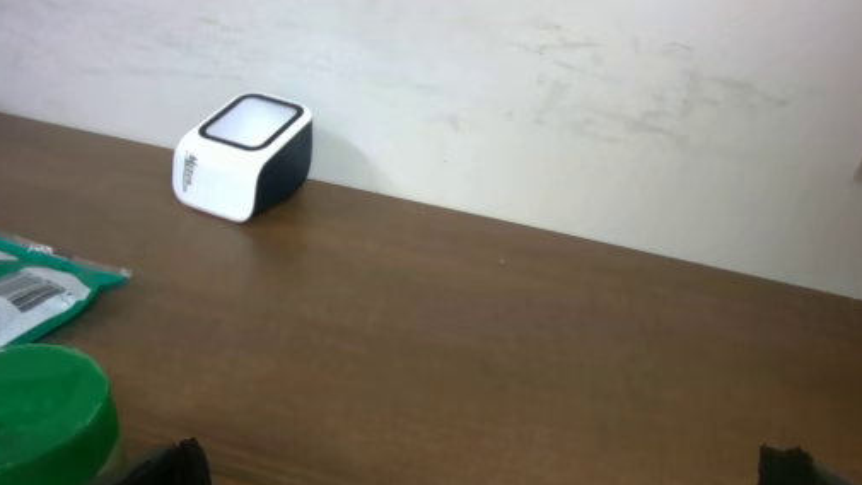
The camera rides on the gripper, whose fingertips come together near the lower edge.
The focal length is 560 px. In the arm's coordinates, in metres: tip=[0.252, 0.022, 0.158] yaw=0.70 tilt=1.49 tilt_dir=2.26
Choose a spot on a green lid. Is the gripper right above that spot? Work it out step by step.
Green lid: pixel (21, 417)
Where the gripper would land: below the image
Offset right in the image: about -0.144 m
Offset up in the image: about 0.077 m
Image right, in the arm's axes = (cos(yaw), sin(yaw)) = (cos(0.70), sin(0.70)) = (0.765, 0.644)
Image up, in the arm's axes = (-sin(yaw), cos(yaw)) = (-0.644, 0.765)
Move = offset right * image right + offset up * image up = -0.144 * (0.765, 0.644) + 0.077 * (-0.644, 0.765) = (-0.160, -0.034) m
Target = tip + move = (0.252, 0.022) + (-0.160, -0.034) = (0.092, -0.012) m
Length of the move = sqrt((-0.160)^2 + (-0.034)^2) = 0.164 m
Lined up (within 0.02 m)? 0.164 >= 0.02, so no
